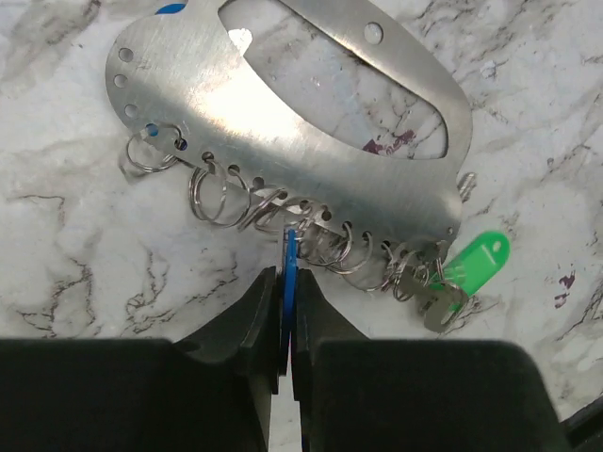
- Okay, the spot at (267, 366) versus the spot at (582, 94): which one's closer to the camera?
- The spot at (267, 366).
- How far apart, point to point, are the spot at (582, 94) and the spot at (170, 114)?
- 182 millimetres.
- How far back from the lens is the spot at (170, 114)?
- 132 millimetres.
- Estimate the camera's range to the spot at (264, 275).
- 129 millimetres.
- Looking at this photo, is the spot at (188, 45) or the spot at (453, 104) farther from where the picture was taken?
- The spot at (453, 104).
